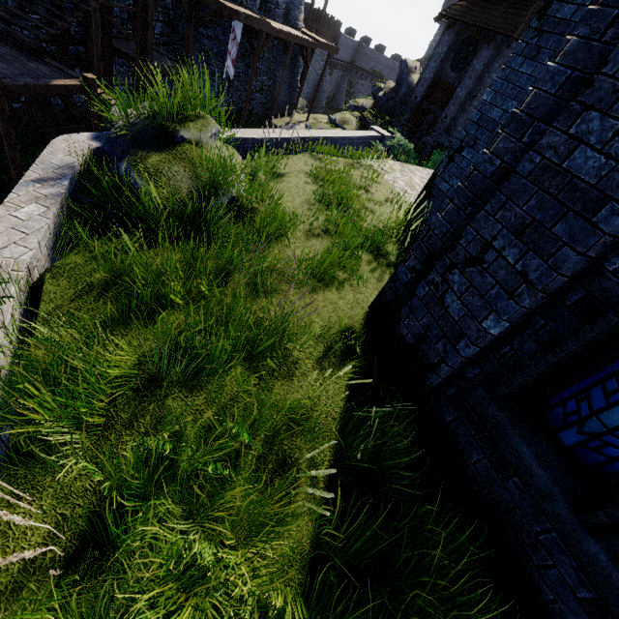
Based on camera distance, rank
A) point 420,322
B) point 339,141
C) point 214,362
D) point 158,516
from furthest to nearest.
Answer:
point 339,141
point 420,322
point 214,362
point 158,516

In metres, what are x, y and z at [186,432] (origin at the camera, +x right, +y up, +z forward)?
(-1.04, -1.04, 2.62)

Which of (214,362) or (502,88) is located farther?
(502,88)

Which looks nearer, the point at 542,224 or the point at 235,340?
the point at 542,224

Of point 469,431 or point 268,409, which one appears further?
point 469,431

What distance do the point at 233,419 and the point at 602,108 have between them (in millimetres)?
3747

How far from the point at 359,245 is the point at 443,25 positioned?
6891cm

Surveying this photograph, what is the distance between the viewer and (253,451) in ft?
8.92

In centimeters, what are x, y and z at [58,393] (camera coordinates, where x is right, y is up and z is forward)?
(-207, -69, 255)

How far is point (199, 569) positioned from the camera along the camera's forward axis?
207 cm

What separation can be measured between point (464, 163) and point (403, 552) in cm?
672

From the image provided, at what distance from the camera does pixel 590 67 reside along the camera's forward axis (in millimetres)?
2408

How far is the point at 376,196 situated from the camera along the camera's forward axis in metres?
8.63

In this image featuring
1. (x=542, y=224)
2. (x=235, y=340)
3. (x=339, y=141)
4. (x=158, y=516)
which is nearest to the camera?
(x=158, y=516)

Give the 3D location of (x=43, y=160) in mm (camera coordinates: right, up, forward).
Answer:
(-3844, 2156, 4465)

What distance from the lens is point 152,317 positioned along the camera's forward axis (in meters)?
3.28

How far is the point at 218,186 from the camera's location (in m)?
4.81

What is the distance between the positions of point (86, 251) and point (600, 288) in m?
5.36

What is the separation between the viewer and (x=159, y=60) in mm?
15359

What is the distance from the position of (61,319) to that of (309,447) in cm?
272

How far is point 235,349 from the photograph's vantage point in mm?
3346

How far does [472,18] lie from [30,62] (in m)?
23.0

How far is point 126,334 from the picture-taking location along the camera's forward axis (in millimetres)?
3051
